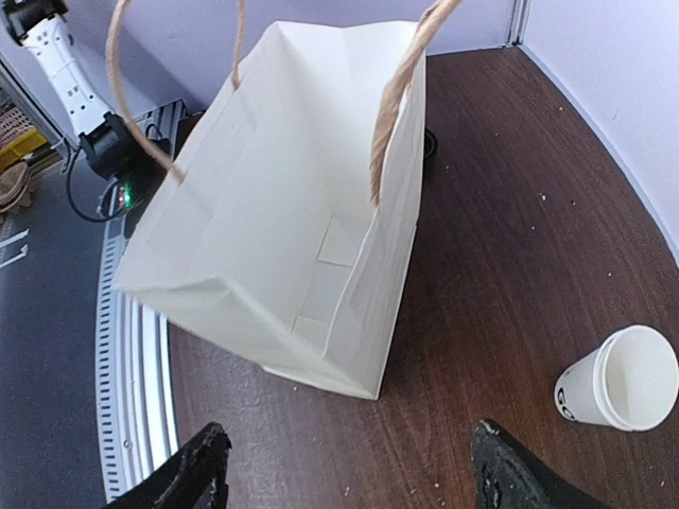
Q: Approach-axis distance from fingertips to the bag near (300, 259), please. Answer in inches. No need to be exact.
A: 11
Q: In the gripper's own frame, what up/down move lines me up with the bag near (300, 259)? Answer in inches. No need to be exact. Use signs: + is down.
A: 3
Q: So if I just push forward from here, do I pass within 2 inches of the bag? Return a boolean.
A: False
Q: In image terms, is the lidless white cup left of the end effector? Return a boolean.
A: False
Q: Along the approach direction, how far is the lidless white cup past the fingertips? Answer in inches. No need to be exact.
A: 4
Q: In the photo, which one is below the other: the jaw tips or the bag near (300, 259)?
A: The jaw tips
